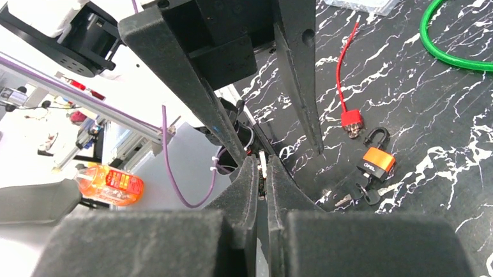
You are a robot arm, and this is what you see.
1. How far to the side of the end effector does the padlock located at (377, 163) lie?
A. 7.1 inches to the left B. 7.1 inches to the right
B
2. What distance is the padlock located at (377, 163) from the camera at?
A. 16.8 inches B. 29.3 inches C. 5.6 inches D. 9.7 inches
A
